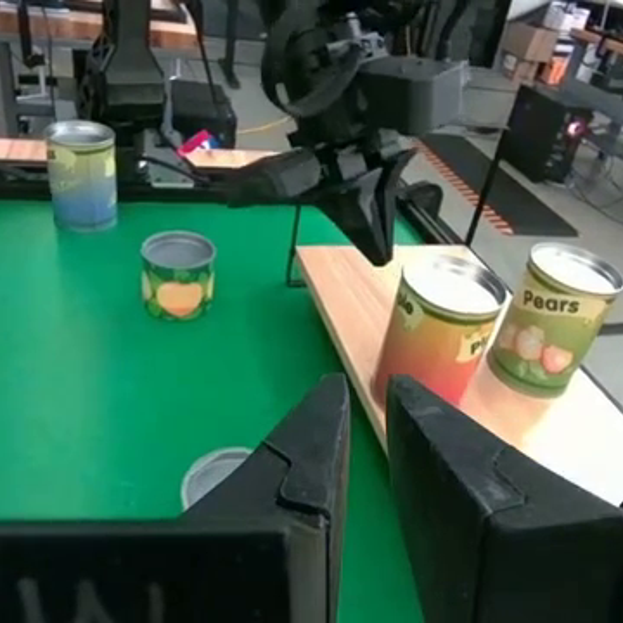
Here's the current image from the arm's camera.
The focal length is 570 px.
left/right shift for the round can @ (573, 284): Right: 156 mm
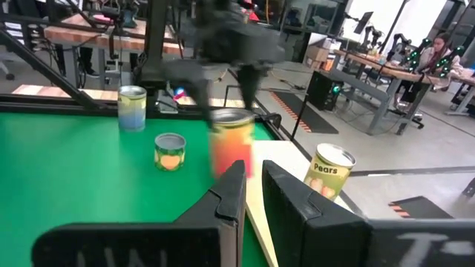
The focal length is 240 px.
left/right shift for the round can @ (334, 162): Right: 148 mm
